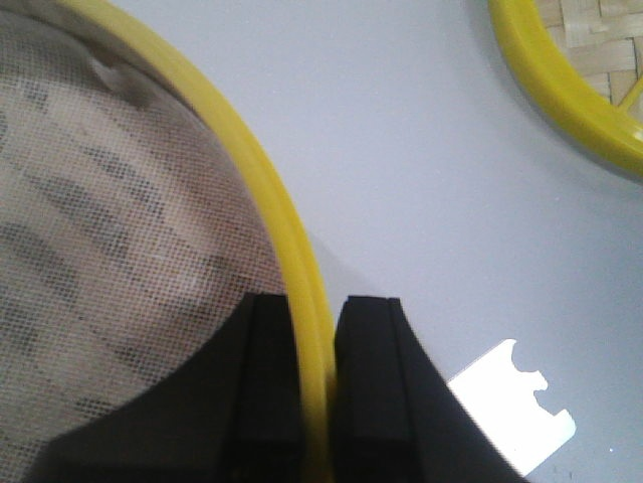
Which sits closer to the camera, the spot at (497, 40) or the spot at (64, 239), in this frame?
spot at (64, 239)
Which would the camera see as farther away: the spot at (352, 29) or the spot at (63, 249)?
spot at (352, 29)
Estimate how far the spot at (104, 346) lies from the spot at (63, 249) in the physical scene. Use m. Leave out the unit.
0.034
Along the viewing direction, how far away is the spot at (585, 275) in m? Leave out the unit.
0.243
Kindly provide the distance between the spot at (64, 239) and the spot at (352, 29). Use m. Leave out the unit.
0.179
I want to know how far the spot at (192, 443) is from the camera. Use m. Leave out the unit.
0.065
